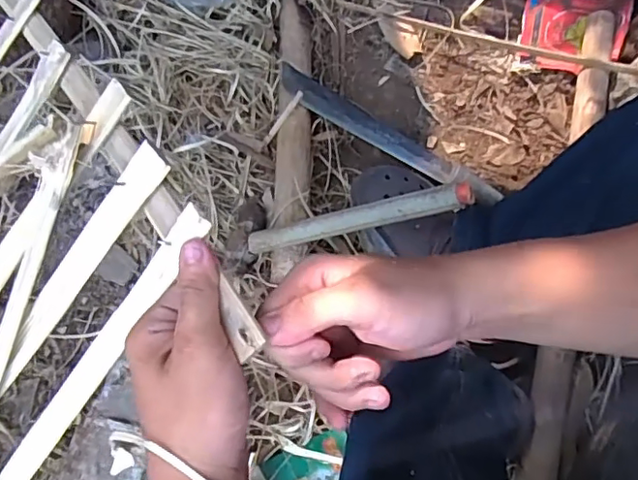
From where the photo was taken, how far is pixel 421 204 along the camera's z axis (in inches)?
21.27

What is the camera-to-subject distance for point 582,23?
856 mm

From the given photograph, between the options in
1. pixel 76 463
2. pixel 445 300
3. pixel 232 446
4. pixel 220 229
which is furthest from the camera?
pixel 220 229

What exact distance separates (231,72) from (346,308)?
566mm

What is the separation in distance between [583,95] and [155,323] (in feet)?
2.34

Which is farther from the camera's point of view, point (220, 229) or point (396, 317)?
point (220, 229)

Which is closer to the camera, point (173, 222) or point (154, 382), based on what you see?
point (154, 382)

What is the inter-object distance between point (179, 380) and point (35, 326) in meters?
0.14

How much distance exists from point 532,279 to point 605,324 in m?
0.05

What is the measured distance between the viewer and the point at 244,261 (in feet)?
2.14

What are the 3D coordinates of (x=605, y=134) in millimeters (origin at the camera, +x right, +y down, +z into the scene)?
(286, -106, 581)

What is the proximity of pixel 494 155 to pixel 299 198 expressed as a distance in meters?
0.31

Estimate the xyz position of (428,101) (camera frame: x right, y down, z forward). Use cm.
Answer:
(15.9, -20.4, 83.1)

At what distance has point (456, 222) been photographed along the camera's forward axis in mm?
624

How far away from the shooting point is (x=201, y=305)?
0.865 feet

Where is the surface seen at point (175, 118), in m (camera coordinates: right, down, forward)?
(-0.184, -0.155, 0.701)

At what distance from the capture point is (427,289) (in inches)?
10.65

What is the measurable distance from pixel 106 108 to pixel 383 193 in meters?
0.40

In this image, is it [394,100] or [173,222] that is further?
[394,100]

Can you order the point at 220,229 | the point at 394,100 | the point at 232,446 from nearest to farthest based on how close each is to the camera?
the point at 232,446 → the point at 220,229 → the point at 394,100

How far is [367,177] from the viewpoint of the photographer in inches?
26.89

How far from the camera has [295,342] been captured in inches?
10.54

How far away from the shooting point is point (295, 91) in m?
0.73
